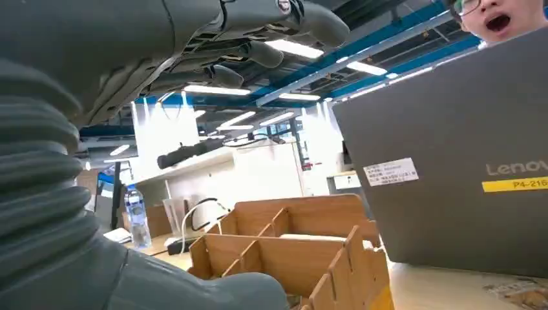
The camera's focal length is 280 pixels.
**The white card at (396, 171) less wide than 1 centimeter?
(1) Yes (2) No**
2

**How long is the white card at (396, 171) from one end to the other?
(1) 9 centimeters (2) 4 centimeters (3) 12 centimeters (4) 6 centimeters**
4

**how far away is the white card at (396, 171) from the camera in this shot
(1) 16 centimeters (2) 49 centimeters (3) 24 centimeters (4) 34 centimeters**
4

